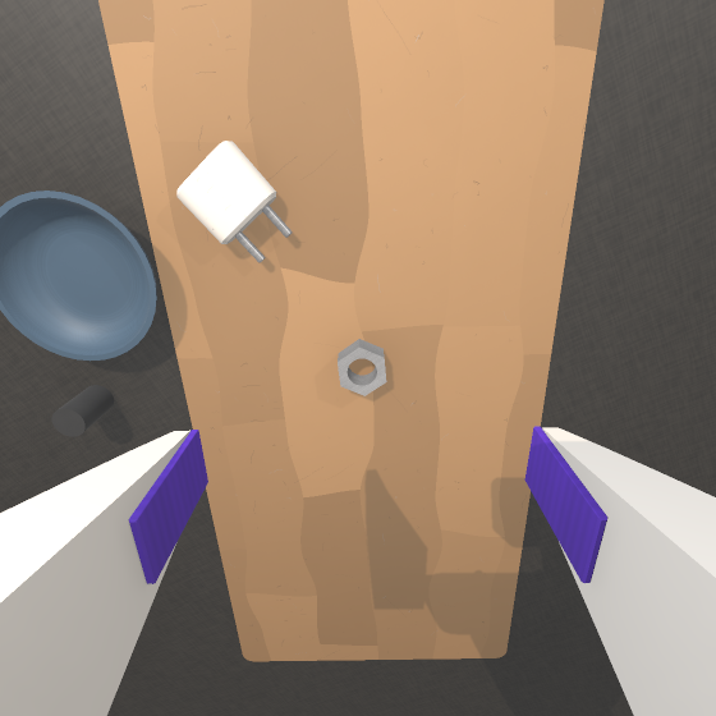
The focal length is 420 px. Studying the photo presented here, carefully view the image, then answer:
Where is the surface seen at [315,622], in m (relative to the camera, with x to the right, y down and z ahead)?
(-0.033, 0.206, 0.327)

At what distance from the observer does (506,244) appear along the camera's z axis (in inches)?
8.48

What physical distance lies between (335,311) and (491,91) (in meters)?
0.13

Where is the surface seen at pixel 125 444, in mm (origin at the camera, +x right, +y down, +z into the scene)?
(-148, 55, 267)

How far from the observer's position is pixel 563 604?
0.32 meters

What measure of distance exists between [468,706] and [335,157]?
450mm

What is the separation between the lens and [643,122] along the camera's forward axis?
195 mm

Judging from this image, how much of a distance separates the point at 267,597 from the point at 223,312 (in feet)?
0.73

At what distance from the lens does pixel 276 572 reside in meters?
0.31

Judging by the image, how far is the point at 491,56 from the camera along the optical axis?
0.606 ft

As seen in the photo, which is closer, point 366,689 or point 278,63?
point 278,63

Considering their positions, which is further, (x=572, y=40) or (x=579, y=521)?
(x=572, y=40)

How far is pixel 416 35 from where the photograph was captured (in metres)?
0.18

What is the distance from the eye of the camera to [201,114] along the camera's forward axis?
7.65 inches

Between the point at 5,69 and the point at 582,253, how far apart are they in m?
0.29

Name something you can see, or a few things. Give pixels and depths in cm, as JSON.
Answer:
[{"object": "bowl", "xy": [73, 276], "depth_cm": 22.0}, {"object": "nut", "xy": [362, 380], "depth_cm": 23.8}, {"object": "plug", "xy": [229, 196], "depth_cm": 19.2}]

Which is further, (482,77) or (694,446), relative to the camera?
(694,446)

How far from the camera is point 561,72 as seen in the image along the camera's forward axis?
18.6 centimetres
